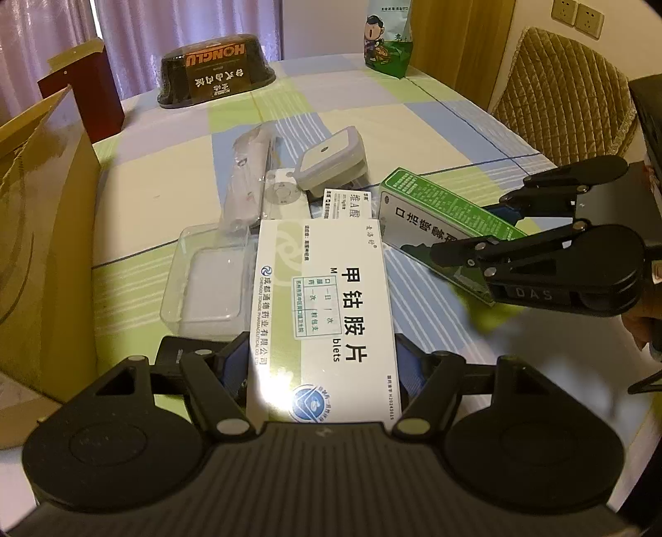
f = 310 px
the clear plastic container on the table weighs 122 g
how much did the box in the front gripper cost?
can't tell from the photo
What's the depth to the point at (273, 98), in m?
0.420 meters
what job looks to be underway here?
it looks like medicine boxes are being picked up and sorted on a table using grippers.
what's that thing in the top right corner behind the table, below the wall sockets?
a quilted tan chair back
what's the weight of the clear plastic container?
it weighs 122 g.
